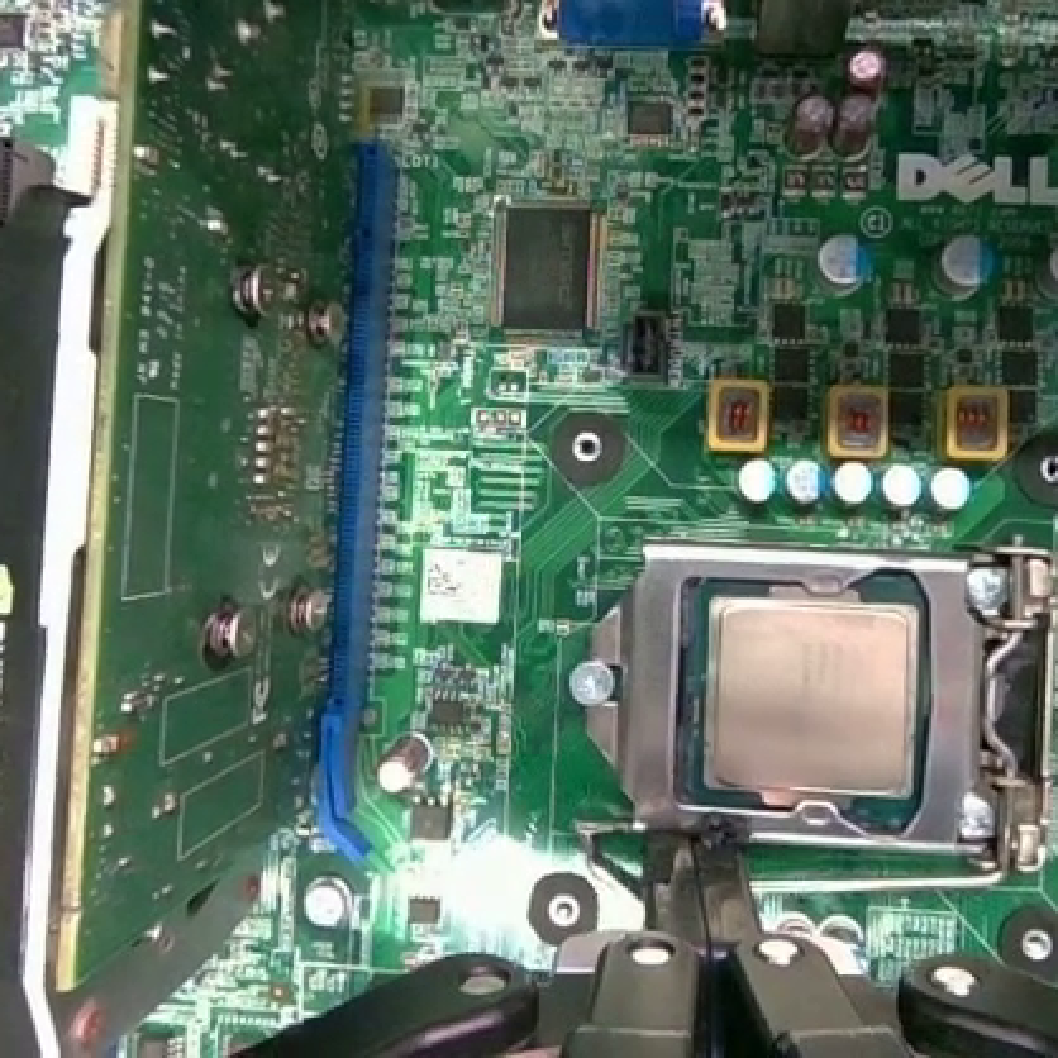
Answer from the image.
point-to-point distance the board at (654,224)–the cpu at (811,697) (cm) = 8
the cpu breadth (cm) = 3
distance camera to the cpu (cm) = 16
